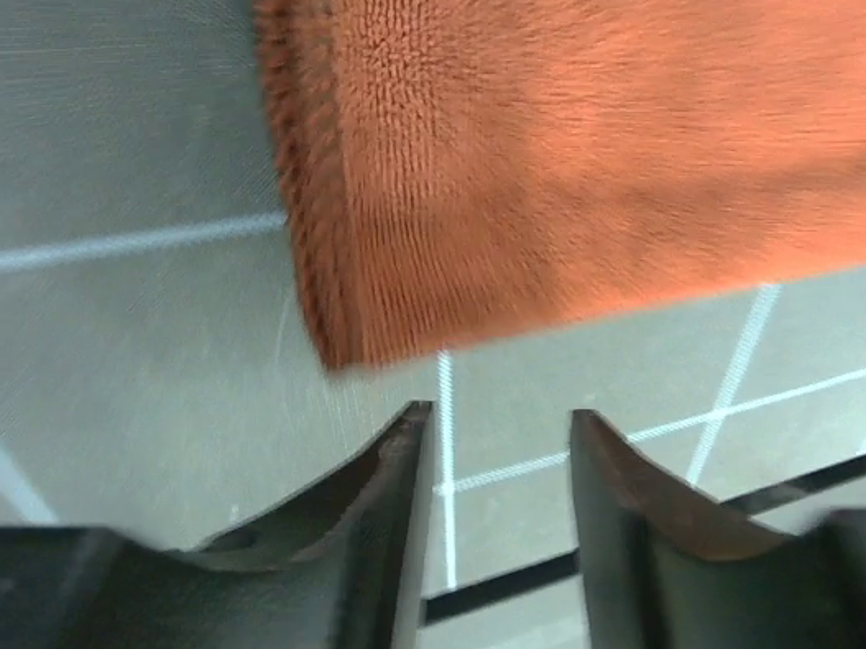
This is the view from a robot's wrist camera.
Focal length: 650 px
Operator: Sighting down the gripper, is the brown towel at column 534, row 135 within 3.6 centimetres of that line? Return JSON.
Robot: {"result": false}
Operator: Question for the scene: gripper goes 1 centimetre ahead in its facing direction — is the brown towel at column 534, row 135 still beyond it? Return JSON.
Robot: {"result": true}
